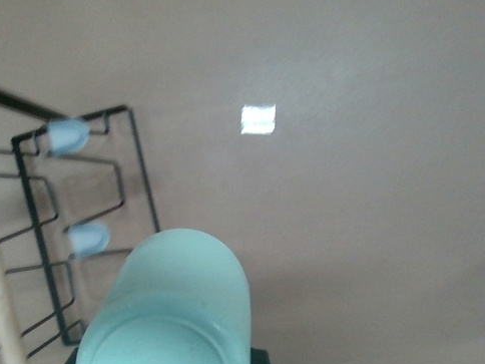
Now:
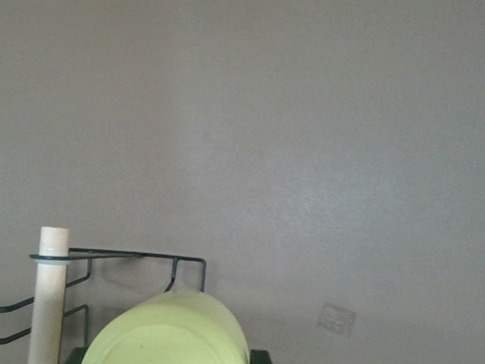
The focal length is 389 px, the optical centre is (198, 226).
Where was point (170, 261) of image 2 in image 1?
[101, 118]
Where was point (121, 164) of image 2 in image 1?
[34, 51]
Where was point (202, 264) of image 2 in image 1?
[130, 112]
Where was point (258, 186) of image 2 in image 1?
[154, 25]
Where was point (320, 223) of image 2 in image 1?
[217, 38]
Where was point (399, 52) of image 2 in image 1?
out of view
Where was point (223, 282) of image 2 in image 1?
[151, 121]
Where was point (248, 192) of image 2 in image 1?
[147, 34]
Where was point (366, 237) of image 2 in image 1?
[261, 36]
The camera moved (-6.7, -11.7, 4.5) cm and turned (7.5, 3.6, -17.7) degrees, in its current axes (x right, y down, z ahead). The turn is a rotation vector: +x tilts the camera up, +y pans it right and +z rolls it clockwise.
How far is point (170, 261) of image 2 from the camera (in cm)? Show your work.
Same point in image 1: (101, 118)
Lens distortion: small
With the camera's turn undone = (101, 118) rotated by (-7.5, -3.6, 17.7) degrees = (108, 142)
Disparity in y = 142 - 261 = -119 px
Pixels from centre = 142 - 226 = -84 px
Depth = (focal length * move down - pixels from centre * move ahead) / disparity = (389 * (-11.7) - (-84) * 4.5) / (-119) = (-4551.3 - (-378)) / (-119) = -4173.3 / (-119) = 35.1 cm
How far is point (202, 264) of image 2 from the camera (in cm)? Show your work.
Same point in image 1: (130, 112)
Lens distortion: small
With the camera's turn undone = (130, 112) rotated by (-7.5, -3.6, 17.7) degrees = (137, 146)
Disparity in y = 146 - 264 = -118 px
Pixels from centre = 146 - 226 = -80 px
Depth = (focal length * move down - pixels from centre * move ahead) / disparity = (389 * (-11.7) - (-80) * 4.5) / (-118) = (-4551.3 - (-360)) / (-118) = -4191.3 / (-118) = 35.5 cm
